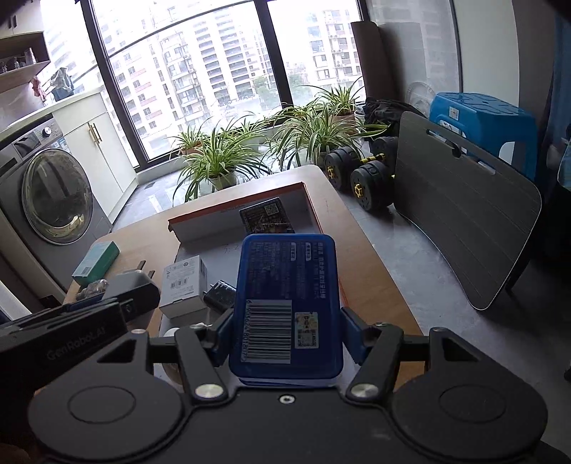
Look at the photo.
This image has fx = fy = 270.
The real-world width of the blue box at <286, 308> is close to 5.0 cm.
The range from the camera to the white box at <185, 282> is 31.5 cm.
